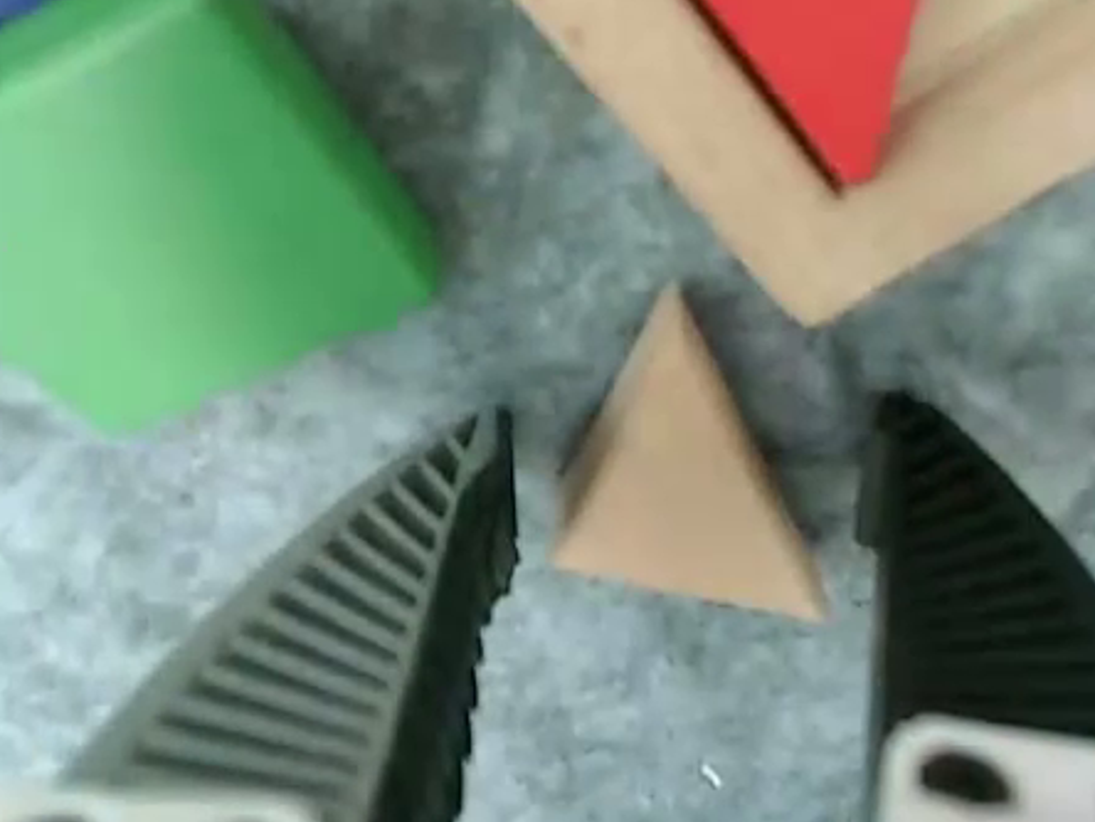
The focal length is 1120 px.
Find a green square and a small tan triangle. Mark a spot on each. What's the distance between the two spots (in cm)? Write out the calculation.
Green square: pixel (129, 181), depth ≈ 8.4 cm
Small tan triangle: pixel (681, 485), depth ≈ 10.7 cm
Offset in the image plane ≈ 5.1 cm
Depth offset = 10.7 − 8.4 = 2.3 cm
Distance = √(offset in the image plane² + depth offset²) = √(5.1² + 2.3²) = 5.6 cm
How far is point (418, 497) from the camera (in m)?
0.104
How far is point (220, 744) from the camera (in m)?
0.080
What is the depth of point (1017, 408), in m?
0.117
